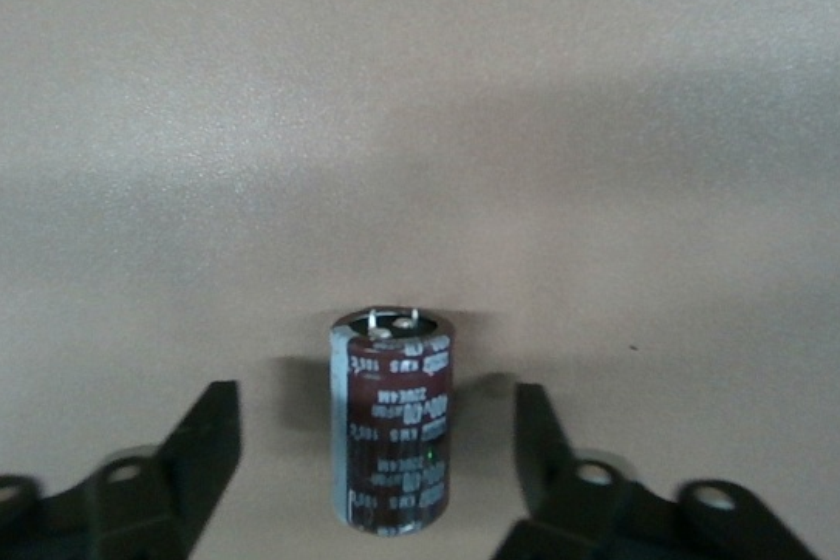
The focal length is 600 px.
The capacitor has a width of 27 millimetres.
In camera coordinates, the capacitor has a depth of 134 millimetres.
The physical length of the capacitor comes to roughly 53 millimetres.
